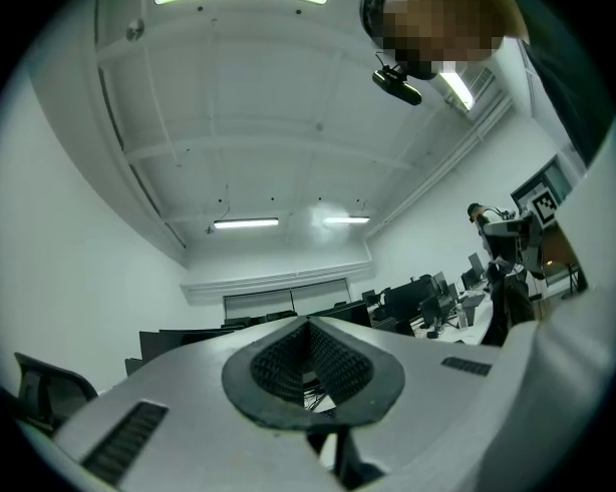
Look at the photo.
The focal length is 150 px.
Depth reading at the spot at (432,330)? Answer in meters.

Maybe 0.96 m.

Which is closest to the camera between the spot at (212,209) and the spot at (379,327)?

The spot at (379,327) is in front.

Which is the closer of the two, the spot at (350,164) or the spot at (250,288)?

The spot at (350,164).

